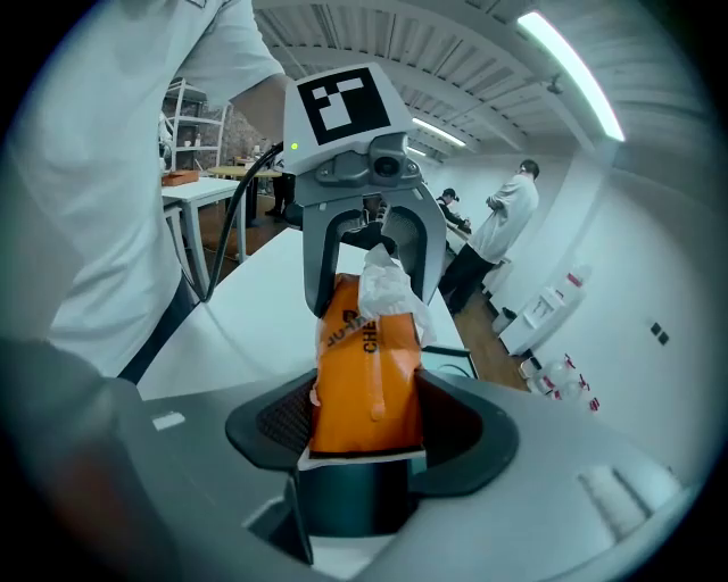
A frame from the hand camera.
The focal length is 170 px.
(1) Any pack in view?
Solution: yes
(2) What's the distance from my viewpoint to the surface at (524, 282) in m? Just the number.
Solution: 1.661
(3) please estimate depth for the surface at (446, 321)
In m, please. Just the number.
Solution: 0.477
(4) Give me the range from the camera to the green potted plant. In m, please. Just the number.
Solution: no green potted plant visible
